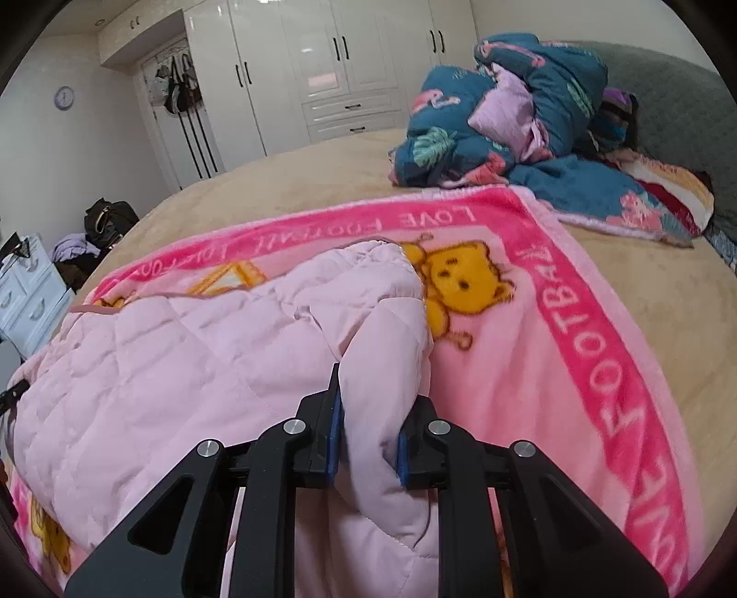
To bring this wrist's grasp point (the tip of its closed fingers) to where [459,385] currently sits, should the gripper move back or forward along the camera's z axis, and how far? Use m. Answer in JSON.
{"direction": "forward", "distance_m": 0.093}

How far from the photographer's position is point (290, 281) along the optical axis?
0.217 m

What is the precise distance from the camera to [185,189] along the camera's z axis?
48.27 inches

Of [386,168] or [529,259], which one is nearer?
[529,259]

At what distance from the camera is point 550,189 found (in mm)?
438

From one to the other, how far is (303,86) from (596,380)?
2.465m

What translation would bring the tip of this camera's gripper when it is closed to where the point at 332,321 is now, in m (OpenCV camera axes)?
(-0.020, -0.026, 0.021)

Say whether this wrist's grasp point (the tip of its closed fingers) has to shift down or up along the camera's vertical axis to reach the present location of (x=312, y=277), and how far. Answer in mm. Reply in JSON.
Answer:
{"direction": "up", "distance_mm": 55}

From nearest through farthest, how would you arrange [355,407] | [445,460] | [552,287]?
[445,460] → [355,407] → [552,287]

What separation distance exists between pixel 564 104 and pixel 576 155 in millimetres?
136

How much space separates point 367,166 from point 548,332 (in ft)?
2.461

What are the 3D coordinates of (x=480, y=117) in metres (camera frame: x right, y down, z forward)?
(0.265, -0.432, 0.518)

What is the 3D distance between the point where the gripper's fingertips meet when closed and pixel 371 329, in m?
0.024

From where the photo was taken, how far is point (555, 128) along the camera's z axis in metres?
0.471

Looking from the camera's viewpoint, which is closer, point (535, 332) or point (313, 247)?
point (535, 332)

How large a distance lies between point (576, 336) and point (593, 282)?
0.109 meters

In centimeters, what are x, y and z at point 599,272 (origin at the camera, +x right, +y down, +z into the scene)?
(31.6, -4.1, 28.6)

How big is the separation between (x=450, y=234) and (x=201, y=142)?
3.147 meters

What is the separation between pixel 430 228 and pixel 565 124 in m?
0.496

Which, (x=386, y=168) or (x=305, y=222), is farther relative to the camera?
(x=386, y=168)

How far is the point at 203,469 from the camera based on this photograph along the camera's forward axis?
2.06 inches

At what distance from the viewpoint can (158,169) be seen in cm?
228.8

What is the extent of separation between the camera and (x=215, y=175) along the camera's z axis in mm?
2594

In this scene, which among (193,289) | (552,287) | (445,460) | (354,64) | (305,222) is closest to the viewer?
(445,460)

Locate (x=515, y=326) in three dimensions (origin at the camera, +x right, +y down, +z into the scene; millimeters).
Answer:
(145, 23, 248)

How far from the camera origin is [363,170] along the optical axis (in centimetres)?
77.3

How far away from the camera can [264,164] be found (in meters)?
1.132
